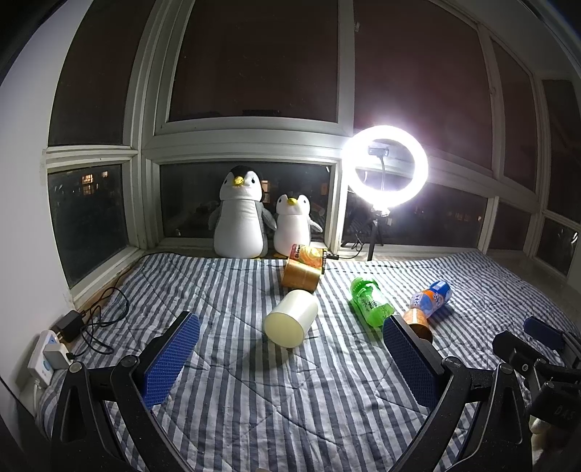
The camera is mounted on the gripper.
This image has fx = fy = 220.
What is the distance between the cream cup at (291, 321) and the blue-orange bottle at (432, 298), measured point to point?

~0.324 m

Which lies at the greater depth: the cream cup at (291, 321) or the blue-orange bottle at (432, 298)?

the blue-orange bottle

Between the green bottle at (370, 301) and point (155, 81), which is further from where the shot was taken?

point (155, 81)

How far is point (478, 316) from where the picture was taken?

~0.415 m

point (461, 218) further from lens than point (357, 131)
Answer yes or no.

yes

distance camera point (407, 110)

~0.656 m

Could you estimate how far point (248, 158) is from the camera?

~0.689 m

